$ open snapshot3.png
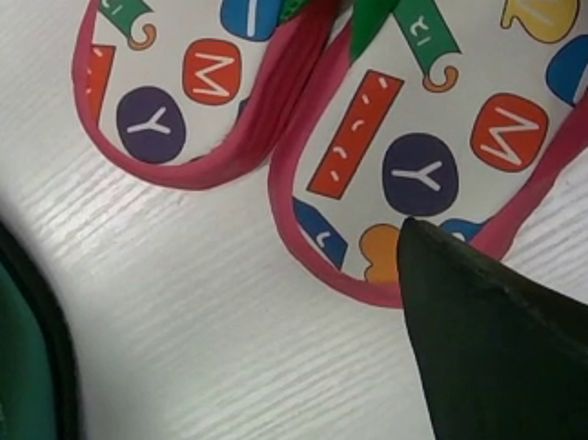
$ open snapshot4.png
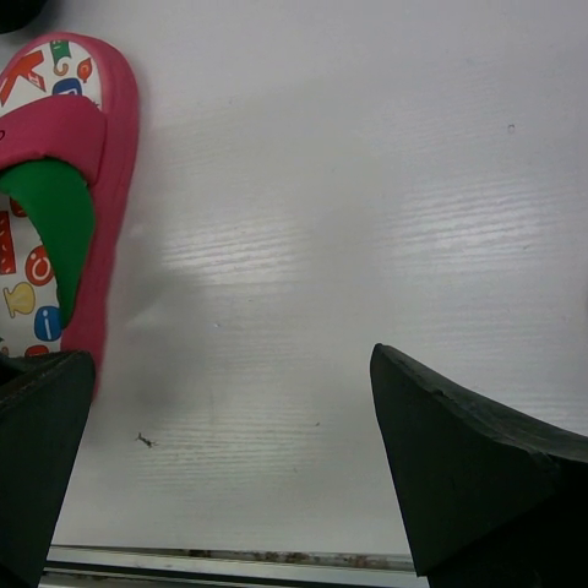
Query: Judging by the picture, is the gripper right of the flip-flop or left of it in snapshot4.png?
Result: Right.
